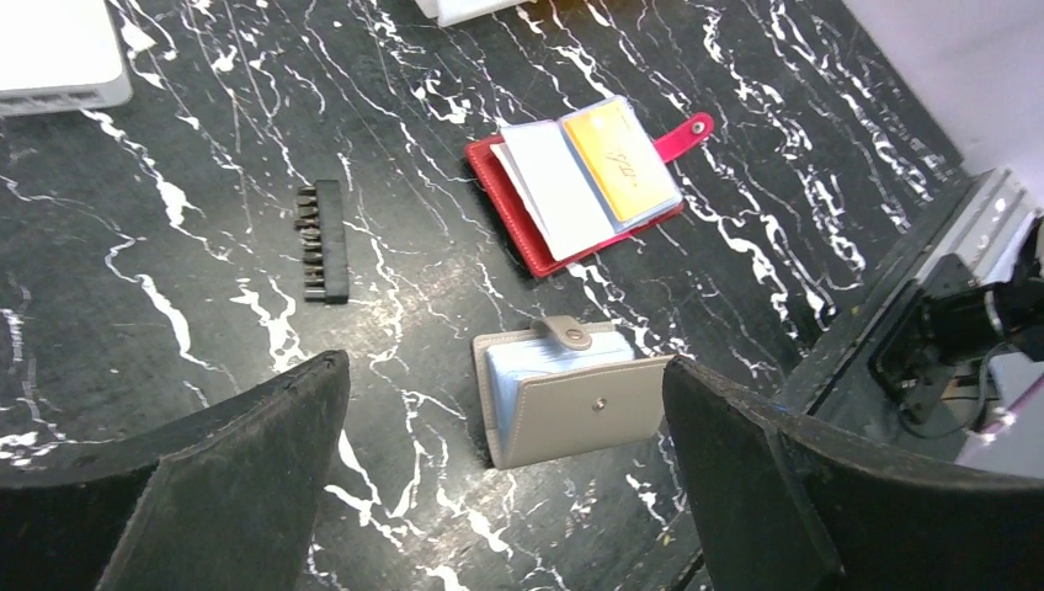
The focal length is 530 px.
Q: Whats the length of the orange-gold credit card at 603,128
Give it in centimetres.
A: I make the orange-gold credit card at 603,128 about 8.8 cm.
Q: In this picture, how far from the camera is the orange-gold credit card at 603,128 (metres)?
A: 0.394 m or so.
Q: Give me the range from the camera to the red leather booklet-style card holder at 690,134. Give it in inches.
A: Approximately 17.1 in.
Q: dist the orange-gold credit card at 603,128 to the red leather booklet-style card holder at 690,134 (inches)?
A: Around 3.5 in.
